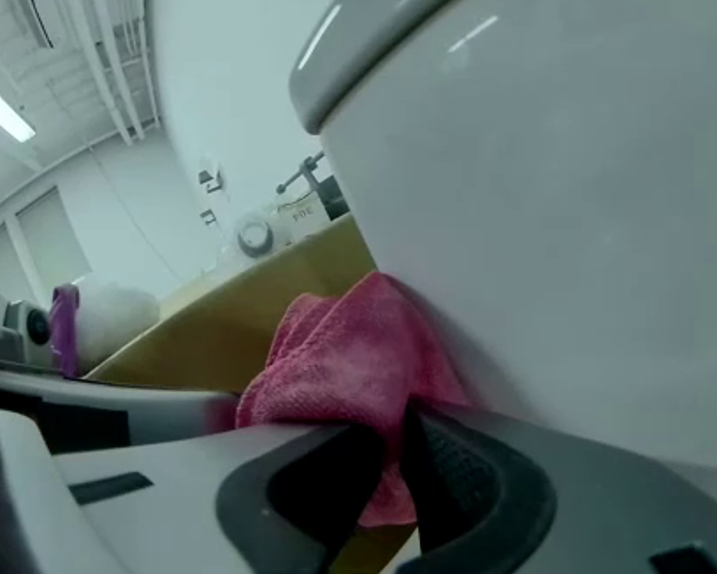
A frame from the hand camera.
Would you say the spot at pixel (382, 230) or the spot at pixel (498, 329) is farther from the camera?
spot at pixel (382, 230)
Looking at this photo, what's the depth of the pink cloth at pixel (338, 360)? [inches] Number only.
4.0
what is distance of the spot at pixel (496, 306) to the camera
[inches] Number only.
2.8
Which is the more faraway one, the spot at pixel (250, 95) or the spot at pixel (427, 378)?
spot at pixel (250, 95)
